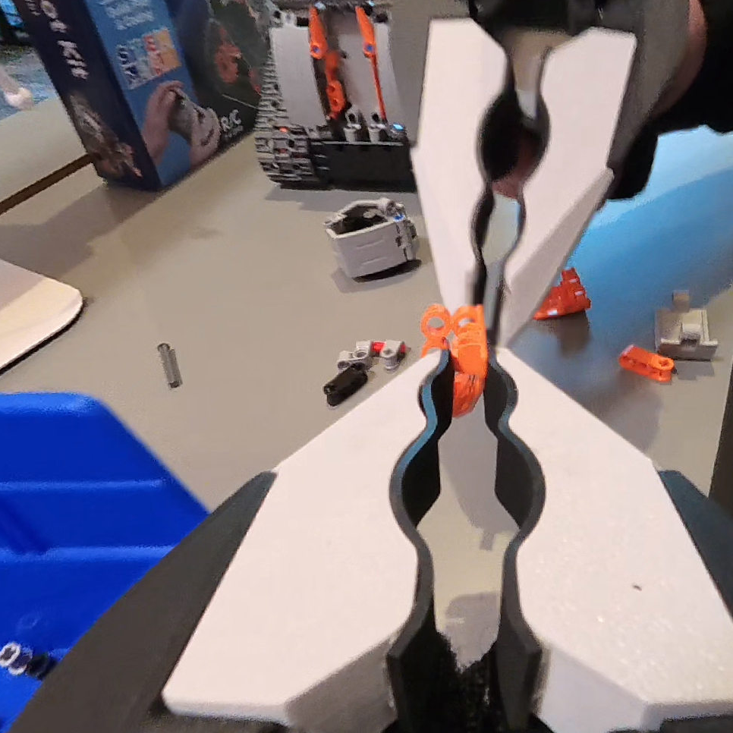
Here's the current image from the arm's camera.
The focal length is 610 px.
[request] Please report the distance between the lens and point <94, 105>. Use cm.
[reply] 45.6
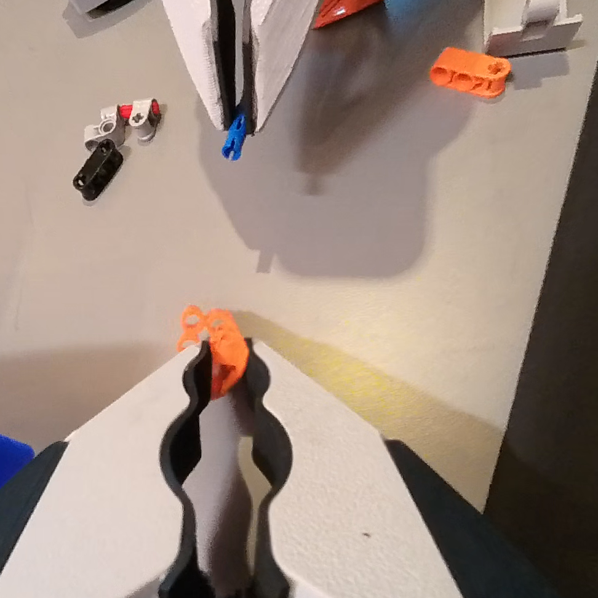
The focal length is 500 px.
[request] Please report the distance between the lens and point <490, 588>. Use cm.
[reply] 6.6
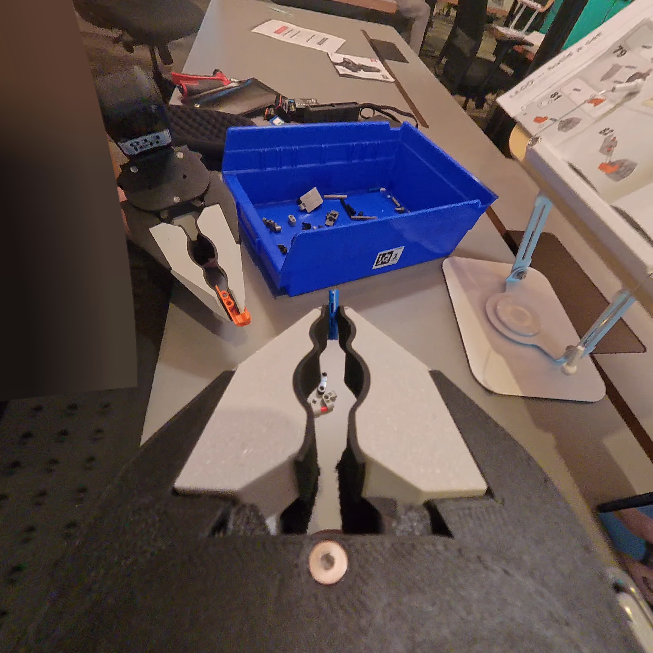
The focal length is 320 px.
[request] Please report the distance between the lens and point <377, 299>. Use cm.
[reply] 41.4
